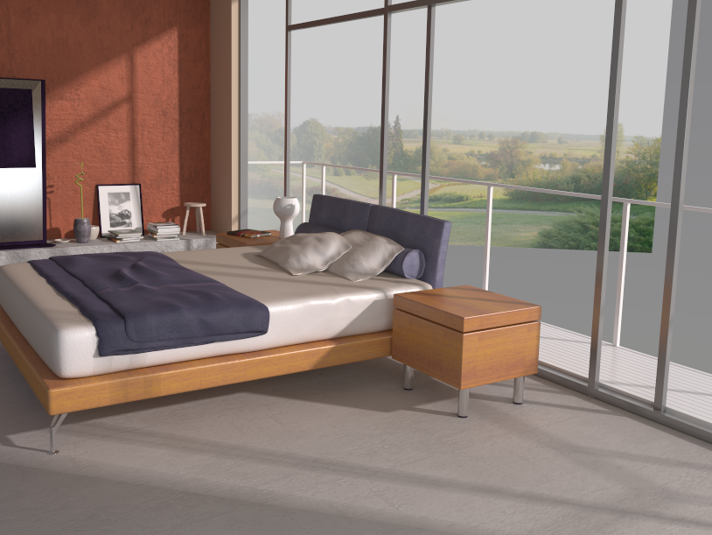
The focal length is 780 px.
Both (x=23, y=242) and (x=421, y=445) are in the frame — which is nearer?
(x=421, y=445)

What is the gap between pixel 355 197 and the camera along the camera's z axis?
82.9 ft

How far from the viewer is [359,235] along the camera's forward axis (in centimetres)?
525

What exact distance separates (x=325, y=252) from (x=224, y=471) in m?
1.93

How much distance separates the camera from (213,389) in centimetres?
451

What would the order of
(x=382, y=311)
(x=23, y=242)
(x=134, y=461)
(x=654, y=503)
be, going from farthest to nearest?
1. (x=23, y=242)
2. (x=382, y=311)
3. (x=134, y=461)
4. (x=654, y=503)

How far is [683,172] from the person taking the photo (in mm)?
3902

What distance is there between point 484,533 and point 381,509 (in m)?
0.43

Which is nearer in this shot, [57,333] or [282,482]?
[282,482]

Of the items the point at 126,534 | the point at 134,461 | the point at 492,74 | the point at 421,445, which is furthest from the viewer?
the point at 492,74

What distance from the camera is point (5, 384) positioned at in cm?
452

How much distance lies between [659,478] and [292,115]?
2260cm

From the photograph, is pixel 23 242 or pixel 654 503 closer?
pixel 654 503

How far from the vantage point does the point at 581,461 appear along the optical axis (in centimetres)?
364

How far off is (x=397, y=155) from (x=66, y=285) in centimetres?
2097

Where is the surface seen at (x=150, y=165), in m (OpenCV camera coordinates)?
(-2.22, -1.11, 8.41)

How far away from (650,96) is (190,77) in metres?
18.9

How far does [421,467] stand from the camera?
11.6 feet

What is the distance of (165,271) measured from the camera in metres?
4.81

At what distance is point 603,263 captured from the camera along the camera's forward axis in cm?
433

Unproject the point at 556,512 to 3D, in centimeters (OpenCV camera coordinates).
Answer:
(81, 99, 316)

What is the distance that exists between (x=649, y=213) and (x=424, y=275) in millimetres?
21232

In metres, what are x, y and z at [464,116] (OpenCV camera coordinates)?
(3.43, -4.77, 24.36)
